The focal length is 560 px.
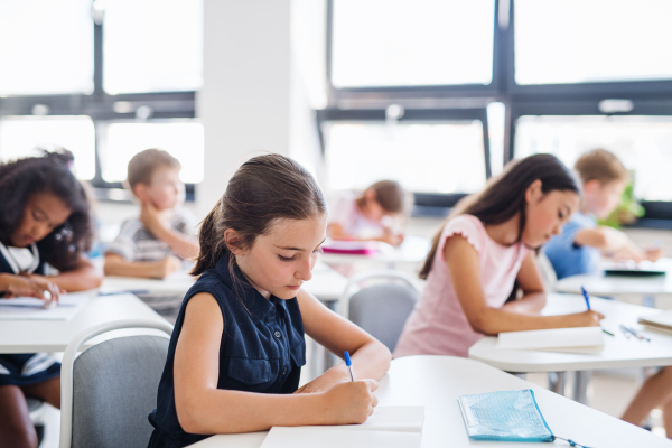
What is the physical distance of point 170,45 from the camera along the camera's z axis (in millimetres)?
4641

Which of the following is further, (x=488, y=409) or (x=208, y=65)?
(x=208, y=65)

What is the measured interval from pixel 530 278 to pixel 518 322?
0.50 meters

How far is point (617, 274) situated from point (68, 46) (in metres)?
4.80

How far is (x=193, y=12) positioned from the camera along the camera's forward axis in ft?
14.8

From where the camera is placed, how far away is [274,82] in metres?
3.93

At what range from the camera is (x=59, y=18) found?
5.01 m

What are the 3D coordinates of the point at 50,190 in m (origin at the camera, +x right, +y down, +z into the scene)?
(-0.92, -0.11, 1.82)

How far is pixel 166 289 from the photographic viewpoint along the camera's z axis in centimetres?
205

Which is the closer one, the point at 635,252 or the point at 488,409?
the point at 488,409

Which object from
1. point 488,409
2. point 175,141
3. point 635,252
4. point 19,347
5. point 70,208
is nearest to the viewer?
point 488,409

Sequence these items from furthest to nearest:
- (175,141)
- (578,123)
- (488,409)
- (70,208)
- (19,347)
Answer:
(175,141), (578,123), (70,208), (19,347), (488,409)

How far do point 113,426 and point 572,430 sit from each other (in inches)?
34.4

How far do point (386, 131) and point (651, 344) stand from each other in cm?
299

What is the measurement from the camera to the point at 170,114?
4.66 metres

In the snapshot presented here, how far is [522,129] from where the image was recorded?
12.7ft

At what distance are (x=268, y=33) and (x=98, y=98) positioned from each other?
6.36ft

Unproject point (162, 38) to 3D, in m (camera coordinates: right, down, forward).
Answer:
(-1.44, -1.54, 4.66)

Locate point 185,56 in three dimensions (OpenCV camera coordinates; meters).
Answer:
(-1.23, -1.37, 4.58)

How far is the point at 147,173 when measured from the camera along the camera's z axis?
2.49 meters

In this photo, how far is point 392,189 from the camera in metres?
3.61

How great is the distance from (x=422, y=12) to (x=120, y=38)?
103 inches
